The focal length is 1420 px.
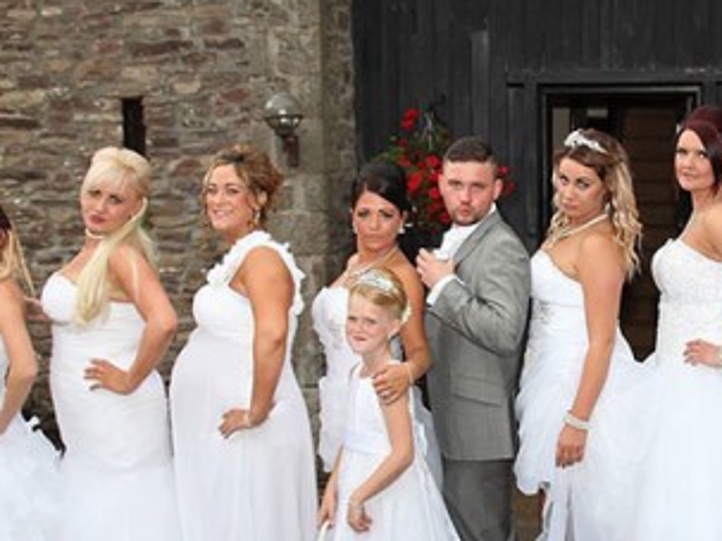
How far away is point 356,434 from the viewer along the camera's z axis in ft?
16.8

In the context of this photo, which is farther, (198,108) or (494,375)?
(198,108)

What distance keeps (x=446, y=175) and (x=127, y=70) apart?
26.1ft

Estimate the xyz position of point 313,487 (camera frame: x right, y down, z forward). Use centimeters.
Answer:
(-18, 82, 540)

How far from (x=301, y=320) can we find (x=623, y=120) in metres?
5.22

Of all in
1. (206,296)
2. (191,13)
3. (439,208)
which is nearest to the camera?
(206,296)

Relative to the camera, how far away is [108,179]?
5.16m

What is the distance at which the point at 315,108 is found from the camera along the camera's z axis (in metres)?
11.0

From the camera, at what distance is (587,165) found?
5.17m

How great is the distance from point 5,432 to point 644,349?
8809mm

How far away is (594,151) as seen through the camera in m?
5.17

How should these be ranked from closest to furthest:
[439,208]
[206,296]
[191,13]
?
[206,296] < [439,208] < [191,13]

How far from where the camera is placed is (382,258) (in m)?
5.29

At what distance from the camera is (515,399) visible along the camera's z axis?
5762 mm

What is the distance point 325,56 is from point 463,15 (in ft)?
4.56

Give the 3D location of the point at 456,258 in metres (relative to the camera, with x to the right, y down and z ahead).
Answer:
(0.36, -0.04, 5.32)

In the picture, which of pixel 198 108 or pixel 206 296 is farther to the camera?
pixel 198 108

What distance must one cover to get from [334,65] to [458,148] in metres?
6.04

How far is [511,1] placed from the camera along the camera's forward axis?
1165cm

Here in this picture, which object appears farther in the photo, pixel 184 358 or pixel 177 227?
pixel 177 227

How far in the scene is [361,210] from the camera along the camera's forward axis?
516 cm

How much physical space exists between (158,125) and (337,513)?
26.6ft

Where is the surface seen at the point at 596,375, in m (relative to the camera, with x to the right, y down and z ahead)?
(0.86, 0.38, 5.12)
